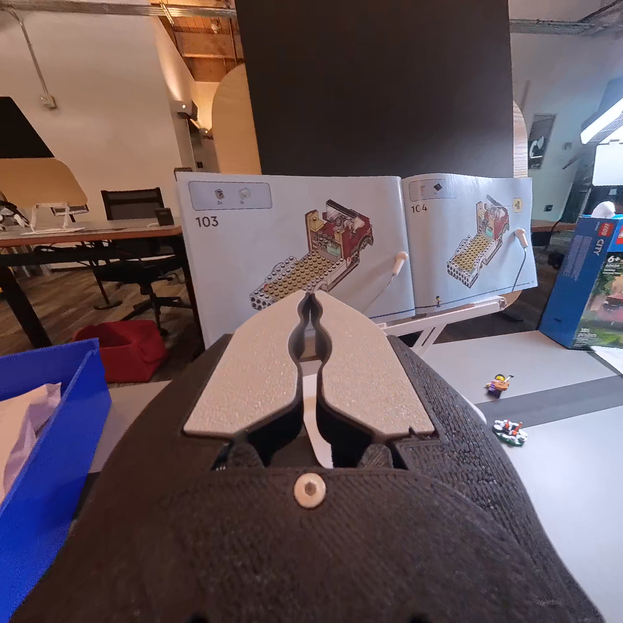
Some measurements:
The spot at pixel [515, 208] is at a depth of 29.8 cm.
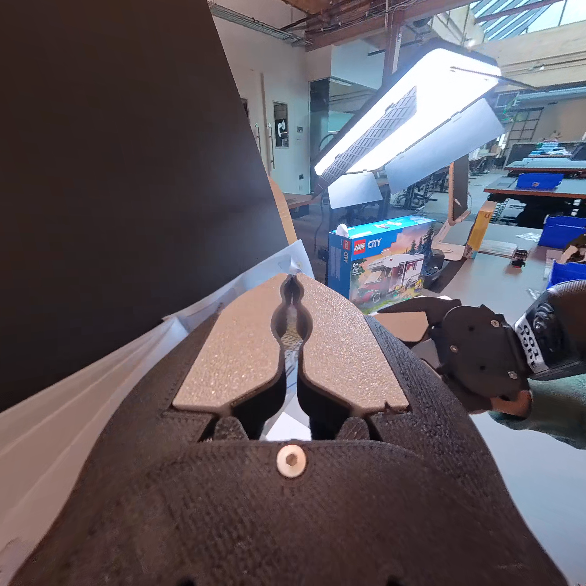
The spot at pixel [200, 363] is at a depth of 7.5 cm.
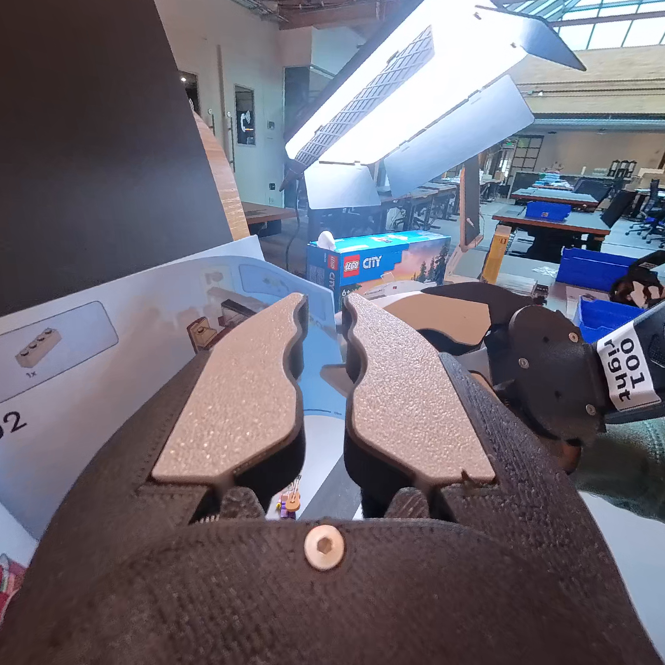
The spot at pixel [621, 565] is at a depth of 33.7 cm.
